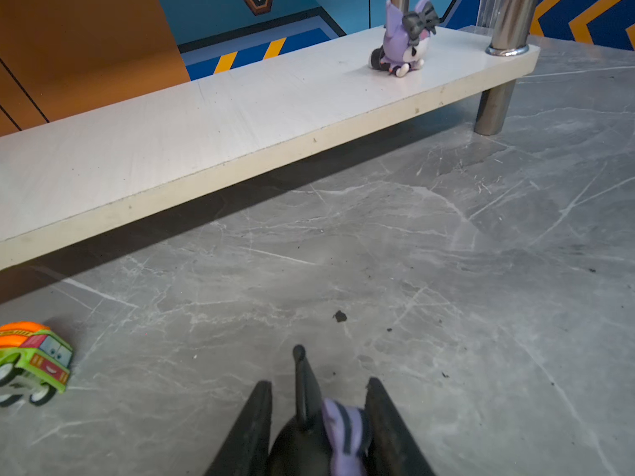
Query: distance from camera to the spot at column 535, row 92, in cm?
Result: It's about 31.6 centimetres away.
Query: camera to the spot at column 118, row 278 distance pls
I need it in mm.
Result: 212 millimetres, roughly.
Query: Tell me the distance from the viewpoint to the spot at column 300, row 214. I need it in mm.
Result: Looks like 232 millimetres.
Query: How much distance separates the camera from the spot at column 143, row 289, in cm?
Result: The depth is 20.2 centimetres.
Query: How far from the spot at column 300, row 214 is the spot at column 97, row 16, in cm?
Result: Close to 38.4 centimetres.
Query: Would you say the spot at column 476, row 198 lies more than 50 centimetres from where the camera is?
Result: No.
